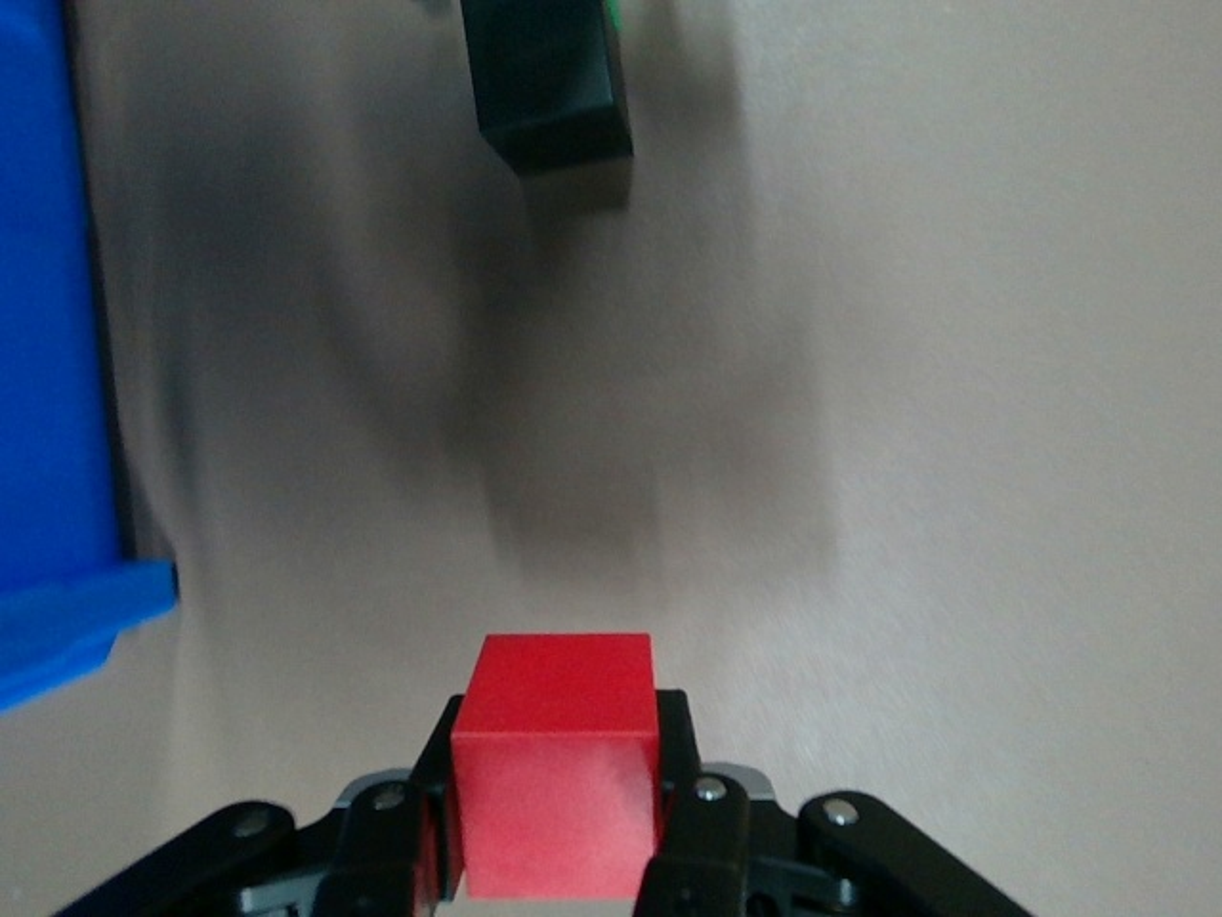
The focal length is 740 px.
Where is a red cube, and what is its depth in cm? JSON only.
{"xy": [558, 782], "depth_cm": 12.6}
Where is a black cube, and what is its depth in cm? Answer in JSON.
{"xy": [550, 85], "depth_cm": 17.6}
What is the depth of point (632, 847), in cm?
12.8
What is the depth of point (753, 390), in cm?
21.1
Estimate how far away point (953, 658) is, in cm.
20.8
